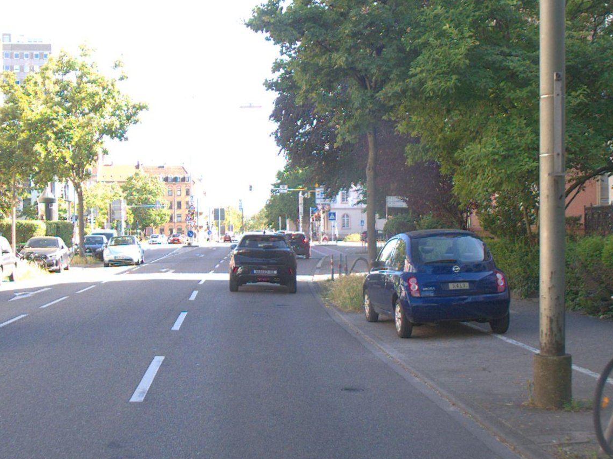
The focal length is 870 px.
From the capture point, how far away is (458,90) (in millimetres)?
18671

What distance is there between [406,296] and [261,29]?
7.24 metres

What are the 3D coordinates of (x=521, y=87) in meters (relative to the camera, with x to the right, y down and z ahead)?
(4.31, -2.73, 17.82)

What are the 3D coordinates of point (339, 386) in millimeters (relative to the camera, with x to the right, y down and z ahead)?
(339, 1537, 8982)

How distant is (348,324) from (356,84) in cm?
556

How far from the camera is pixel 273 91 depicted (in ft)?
69.5

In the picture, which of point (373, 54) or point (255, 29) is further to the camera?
point (373, 54)

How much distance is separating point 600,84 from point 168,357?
9486mm

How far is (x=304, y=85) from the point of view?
18.7m

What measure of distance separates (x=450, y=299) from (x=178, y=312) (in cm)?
619

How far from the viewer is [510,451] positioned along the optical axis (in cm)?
649

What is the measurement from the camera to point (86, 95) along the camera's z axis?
141ft

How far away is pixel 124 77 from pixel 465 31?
109ft

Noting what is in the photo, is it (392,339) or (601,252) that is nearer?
(392,339)

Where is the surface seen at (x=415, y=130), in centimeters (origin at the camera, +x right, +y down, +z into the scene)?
(277, -241, 2242)

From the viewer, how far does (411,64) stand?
1882cm

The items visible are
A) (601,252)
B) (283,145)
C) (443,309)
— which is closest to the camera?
(443,309)

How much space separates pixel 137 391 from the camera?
329 inches

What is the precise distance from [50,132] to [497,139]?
19.3m

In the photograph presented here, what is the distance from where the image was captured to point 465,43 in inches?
646

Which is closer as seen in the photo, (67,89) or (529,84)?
(529,84)

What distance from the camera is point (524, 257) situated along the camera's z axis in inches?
758

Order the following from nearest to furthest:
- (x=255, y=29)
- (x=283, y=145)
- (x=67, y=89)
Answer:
1. (x=255, y=29)
2. (x=67, y=89)
3. (x=283, y=145)
